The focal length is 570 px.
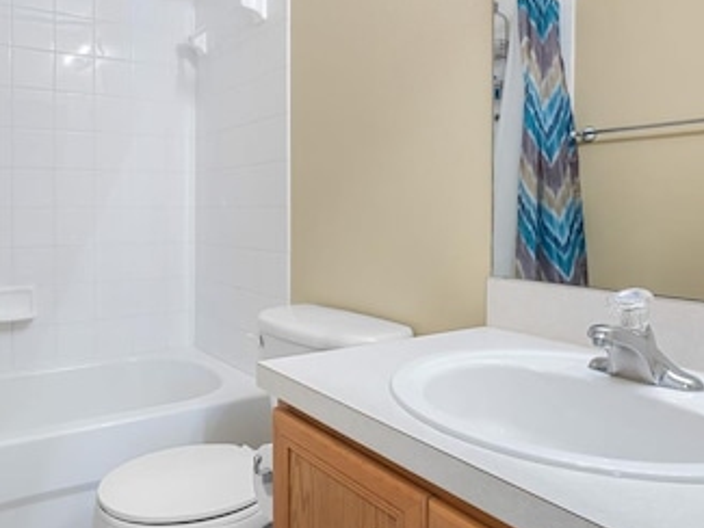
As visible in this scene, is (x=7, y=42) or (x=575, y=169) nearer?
(x=575, y=169)

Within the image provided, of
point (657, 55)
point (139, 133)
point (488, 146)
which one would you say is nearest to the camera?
point (657, 55)

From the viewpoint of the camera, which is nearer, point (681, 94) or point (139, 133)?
point (681, 94)

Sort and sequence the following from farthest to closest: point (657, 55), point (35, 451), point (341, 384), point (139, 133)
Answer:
point (139, 133)
point (35, 451)
point (657, 55)
point (341, 384)

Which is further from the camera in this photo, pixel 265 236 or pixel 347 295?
pixel 265 236

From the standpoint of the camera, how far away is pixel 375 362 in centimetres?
95

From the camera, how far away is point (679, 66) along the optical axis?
960 mm

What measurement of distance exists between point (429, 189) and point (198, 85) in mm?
1442

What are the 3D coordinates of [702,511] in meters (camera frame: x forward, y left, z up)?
(0.52, -0.27, -0.19)

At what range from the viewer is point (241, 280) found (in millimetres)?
2153

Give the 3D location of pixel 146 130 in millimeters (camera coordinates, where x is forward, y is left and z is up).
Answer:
(2300, 885, 572)

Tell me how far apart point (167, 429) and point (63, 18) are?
161 centimetres

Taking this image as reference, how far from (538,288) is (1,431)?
1955 mm

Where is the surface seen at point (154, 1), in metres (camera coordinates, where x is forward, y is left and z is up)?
(2.25, 0.85, 1.13)

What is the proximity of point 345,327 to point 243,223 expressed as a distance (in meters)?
0.84

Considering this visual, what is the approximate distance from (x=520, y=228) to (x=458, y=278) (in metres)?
0.19

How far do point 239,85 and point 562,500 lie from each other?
1.87m

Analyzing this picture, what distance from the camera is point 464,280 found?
1309 millimetres

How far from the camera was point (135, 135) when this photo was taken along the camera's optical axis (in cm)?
227

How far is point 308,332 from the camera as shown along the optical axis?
143 centimetres

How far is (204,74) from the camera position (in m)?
2.31

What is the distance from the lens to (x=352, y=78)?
1.56m

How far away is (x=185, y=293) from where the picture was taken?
97.6 inches
